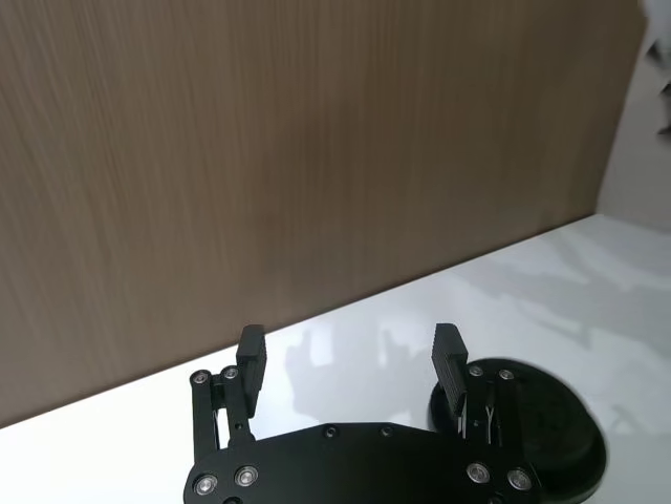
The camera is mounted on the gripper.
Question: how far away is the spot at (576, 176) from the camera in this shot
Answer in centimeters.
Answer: 65.1 cm

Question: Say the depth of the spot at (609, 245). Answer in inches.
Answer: 24.7 in

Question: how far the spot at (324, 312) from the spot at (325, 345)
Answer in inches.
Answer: 2.6 in

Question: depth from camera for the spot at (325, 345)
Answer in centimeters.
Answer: 41.8 cm

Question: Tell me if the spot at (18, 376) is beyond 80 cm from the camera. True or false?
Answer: false

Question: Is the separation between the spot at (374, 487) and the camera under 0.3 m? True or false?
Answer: true

